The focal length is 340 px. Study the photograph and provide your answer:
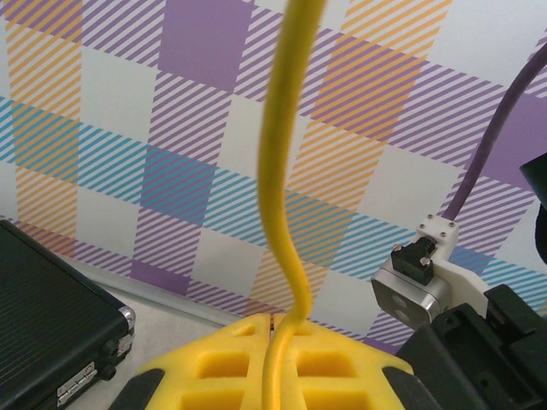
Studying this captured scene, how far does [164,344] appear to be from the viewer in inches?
14.17

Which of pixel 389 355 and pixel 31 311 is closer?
pixel 389 355

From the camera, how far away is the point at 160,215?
0.44 m

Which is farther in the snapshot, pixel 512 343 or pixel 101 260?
pixel 101 260

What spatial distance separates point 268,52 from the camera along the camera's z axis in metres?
0.34

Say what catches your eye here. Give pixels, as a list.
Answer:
- yellow cable [273, 171]

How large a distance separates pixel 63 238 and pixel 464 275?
50.4 centimetres

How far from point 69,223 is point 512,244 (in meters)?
0.57

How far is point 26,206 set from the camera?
46.7 centimetres

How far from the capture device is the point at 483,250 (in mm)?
398

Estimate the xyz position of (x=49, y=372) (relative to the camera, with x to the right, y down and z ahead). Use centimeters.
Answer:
(-16.0, 12.2, 24.2)

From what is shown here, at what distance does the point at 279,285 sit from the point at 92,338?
0.25 meters

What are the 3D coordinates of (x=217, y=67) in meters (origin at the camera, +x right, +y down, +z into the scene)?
(-0.054, -0.147, 0.355)

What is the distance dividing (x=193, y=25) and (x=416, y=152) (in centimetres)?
27.0

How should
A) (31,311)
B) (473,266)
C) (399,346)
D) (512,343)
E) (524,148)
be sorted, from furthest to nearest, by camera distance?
(399,346)
(473,266)
(524,148)
(31,311)
(512,343)

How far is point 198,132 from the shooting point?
0.39 metres

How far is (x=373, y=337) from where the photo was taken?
47.6 cm

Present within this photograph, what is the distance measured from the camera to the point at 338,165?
381 mm
